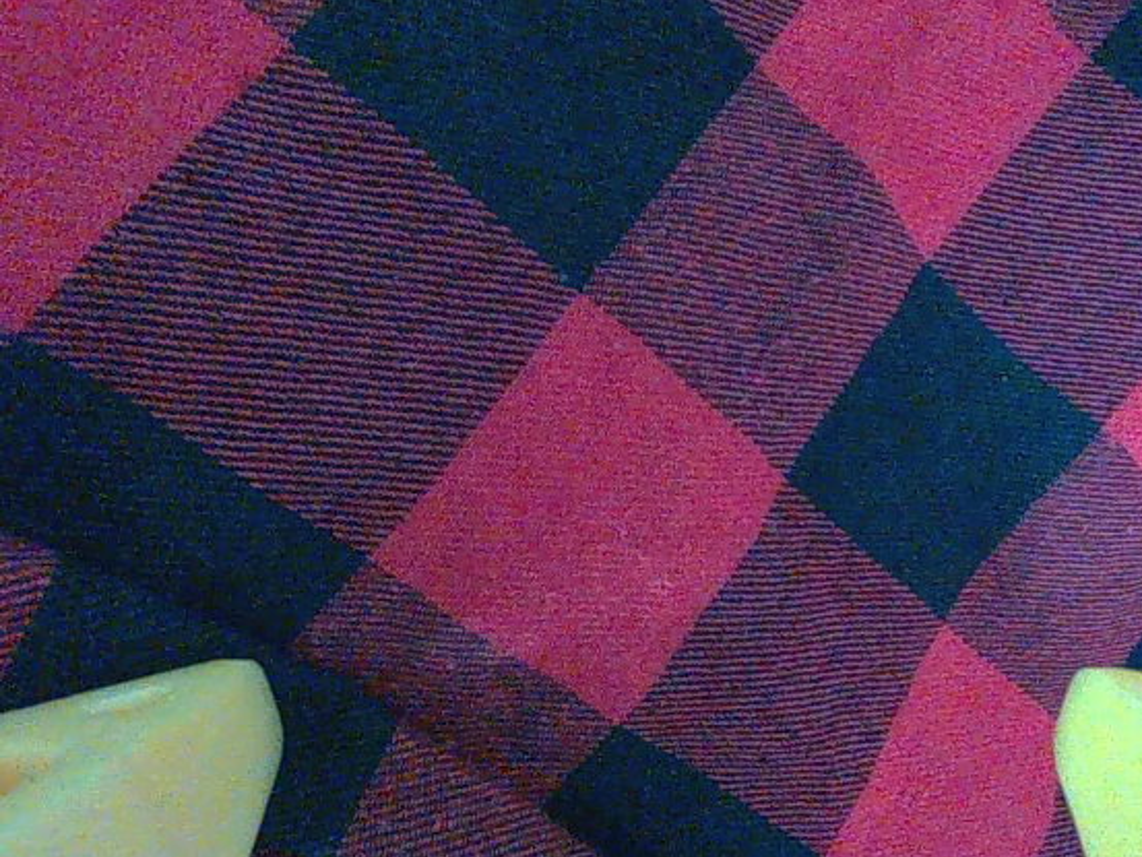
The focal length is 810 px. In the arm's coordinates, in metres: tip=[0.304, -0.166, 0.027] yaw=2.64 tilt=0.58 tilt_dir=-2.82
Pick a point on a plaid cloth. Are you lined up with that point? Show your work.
Plaid cloth: pixel (672, 389)
Where the gripper would land: (612, 659)
Error right in the picture ≈ 0.009 m
Error up in the picture ≈ 0.037 m
Picture right, in the arm's axes = (cos(yaw), sin(yaw)) = (cos(2.64), sin(2.64)) = (-0.877, 0.481)
Picture up, in the arm's axes = (-sin(yaw), cos(yaw)) = (-0.481, -0.877)
Move = error right · picture right + error up · picture up = 0.009 · (-0.877, 0.481) + 0.037 · (-0.481, -0.877) = (-0.026, -0.028) m
Goal = tip + move = (0.304, -0.166) + (-0.026, -0.028) = (0.278, -0.194) m
Distance to move = √((-0.026)² + (-0.028)²) = 0.038 m
Lined up (within 0.02 m)? 0.038 ≥ 0.02, so no
